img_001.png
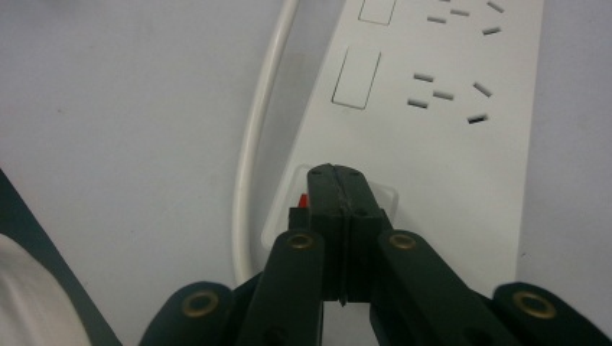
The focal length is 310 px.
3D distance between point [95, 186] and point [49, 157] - 31 mm.
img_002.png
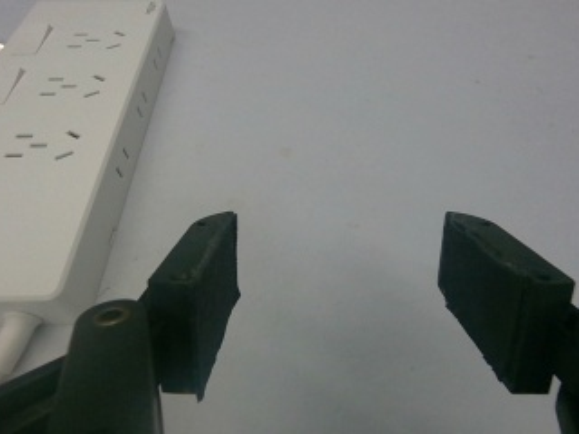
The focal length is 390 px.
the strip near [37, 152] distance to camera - 184 mm.
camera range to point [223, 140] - 223 mm.
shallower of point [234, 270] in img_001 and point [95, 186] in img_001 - Point [234, 270] in img_001.
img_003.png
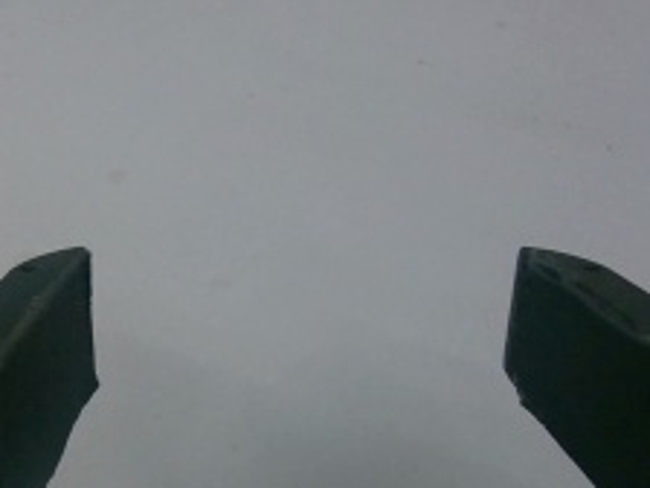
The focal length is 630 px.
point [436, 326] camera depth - 184 mm.
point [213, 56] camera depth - 265 mm.
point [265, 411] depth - 159 mm.
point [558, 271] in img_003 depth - 94 mm.
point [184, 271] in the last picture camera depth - 186 mm.
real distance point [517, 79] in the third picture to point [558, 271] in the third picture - 199 mm.
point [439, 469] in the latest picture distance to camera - 156 mm.
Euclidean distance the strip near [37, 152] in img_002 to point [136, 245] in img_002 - 62 mm.
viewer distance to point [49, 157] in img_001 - 153 mm.
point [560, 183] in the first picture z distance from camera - 133 mm.
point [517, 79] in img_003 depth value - 274 mm.
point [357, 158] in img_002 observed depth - 215 mm.
